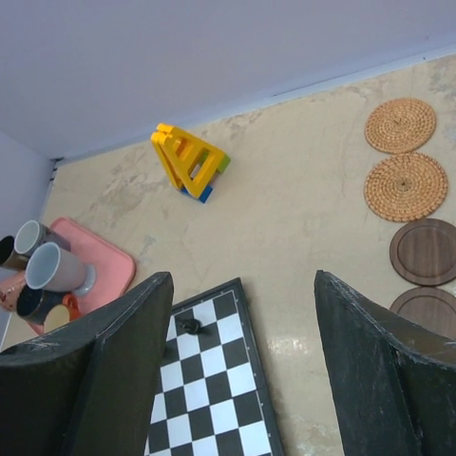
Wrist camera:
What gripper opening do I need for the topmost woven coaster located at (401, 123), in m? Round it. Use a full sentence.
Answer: The estimated width of the topmost woven coaster located at (401, 123) is 0.10 m.
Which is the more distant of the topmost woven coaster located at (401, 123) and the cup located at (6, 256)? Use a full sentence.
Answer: Out of the topmost woven coaster located at (401, 123) and the cup located at (6, 256), the one further from the camera is the cup.
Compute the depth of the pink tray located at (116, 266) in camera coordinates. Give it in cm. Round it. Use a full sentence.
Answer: The distance from the camera to the pink tray located at (116, 266) is 71 cm.
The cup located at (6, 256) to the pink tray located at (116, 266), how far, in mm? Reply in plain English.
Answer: Straight-line distance, the cup located at (6, 256) to the pink tray located at (116, 266): 262 mm.
